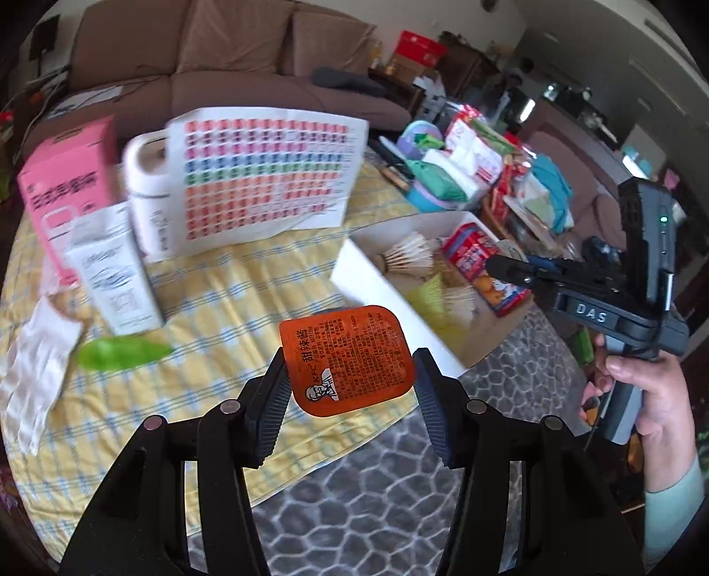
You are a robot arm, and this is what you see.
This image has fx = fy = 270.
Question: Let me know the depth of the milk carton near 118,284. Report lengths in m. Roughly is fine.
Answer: 0.15 meters

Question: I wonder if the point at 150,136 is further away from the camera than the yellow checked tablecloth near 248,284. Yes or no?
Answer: no

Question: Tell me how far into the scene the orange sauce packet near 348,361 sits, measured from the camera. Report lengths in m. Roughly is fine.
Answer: 0.11 meters

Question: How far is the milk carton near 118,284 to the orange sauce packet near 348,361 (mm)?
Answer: 189 millimeters

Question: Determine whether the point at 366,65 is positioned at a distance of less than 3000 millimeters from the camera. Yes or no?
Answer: yes

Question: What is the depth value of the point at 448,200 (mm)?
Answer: 534 millimeters

